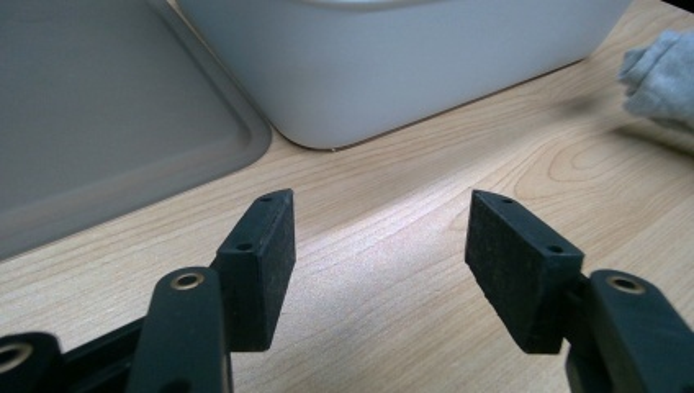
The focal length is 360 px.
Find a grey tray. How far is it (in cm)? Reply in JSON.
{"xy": [131, 123], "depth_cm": 18.1}
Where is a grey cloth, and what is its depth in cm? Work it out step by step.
Position in the image: (657, 72)
Opposite edges: (656, 41), (656, 121)
Apparent size = 121 - 41 = 80 px
True size ~ 4.5 cm
Distance = focal length * true size / apparent size = 360 * 4.5 / 80 = 20.2 cm
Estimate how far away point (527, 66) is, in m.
0.24
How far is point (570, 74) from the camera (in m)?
0.28
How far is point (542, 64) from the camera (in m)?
0.25
